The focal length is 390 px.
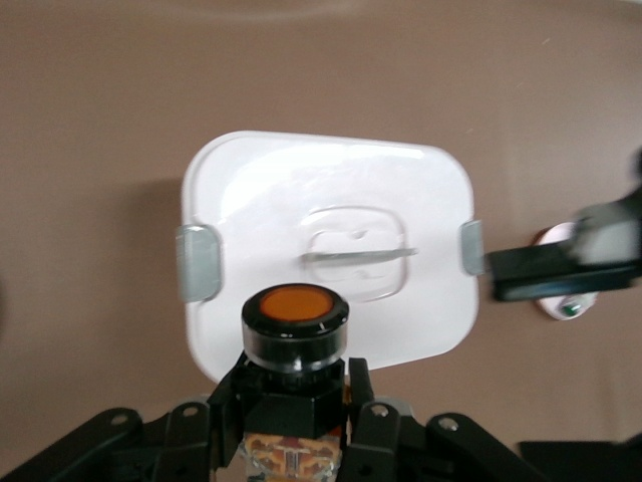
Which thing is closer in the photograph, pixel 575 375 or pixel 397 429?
pixel 397 429

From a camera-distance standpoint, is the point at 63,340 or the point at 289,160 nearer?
the point at 289,160

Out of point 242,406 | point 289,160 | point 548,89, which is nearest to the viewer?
point 242,406

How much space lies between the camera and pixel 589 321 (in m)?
0.791

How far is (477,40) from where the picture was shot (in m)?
0.683

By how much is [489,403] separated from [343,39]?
63.8cm

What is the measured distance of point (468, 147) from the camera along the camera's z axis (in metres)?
0.665

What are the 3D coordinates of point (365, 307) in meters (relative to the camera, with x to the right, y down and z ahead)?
(0.042, 0.064, 0.398)

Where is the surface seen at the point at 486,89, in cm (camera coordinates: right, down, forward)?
(28.8, -27.6, 68.6)

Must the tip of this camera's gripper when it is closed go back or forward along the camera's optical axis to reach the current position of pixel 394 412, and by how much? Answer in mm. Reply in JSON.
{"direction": "back", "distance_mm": 47}

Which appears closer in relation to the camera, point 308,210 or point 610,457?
point 610,457

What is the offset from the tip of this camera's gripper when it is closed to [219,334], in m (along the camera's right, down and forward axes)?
(-0.080, 0.015, 0.170)

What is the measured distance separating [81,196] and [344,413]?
41.6cm

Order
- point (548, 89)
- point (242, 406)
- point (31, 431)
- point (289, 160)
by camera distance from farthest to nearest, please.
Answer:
point (548, 89), point (31, 431), point (289, 160), point (242, 406)

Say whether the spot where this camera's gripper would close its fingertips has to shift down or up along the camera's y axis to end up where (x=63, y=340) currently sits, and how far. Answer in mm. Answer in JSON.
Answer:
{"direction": "down", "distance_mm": 40}

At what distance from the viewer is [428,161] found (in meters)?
0.435

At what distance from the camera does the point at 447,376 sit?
632 mm

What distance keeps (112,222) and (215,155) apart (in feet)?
0.596

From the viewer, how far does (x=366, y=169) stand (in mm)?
402

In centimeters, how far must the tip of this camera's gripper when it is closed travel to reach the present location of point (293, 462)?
3.5

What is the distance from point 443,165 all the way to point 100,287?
0.410 m

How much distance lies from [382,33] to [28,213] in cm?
53.4

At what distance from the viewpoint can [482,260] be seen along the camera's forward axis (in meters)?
0.462

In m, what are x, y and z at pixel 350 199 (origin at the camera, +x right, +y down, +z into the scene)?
(0.027, -0.046, 0.393)

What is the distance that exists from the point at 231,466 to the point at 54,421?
0.207 m

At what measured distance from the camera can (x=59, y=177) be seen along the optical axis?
1.368 feet

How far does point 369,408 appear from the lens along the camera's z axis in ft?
0.385
